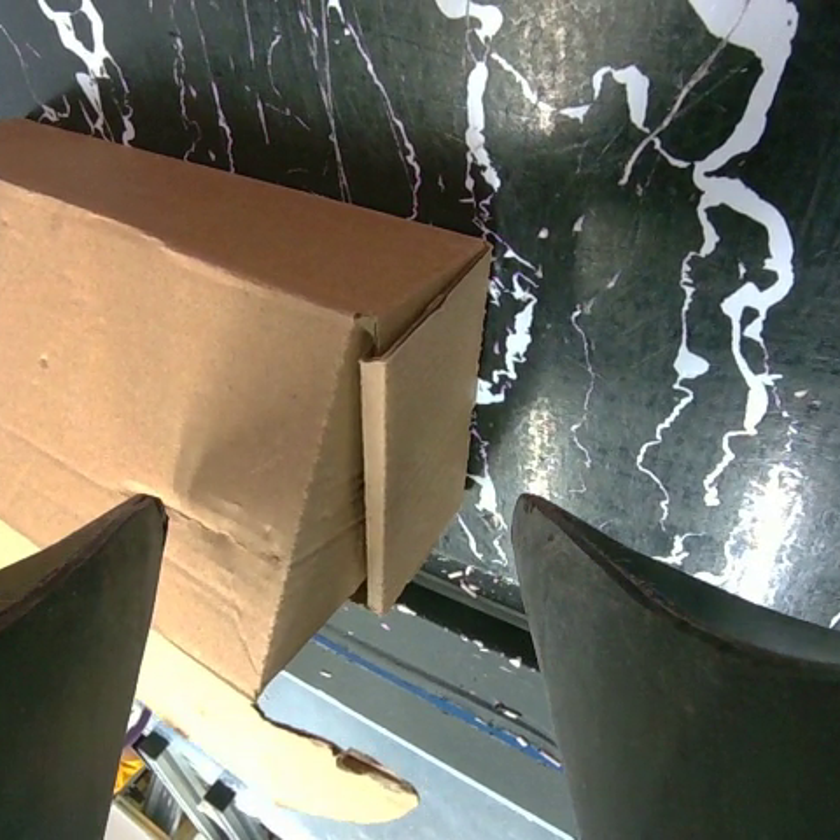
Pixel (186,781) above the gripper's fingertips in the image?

no

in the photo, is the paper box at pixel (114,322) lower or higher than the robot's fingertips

higher

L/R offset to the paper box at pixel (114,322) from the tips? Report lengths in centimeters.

5.2 cm to the left

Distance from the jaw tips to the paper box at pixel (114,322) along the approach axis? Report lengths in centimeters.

about 4.0 cm

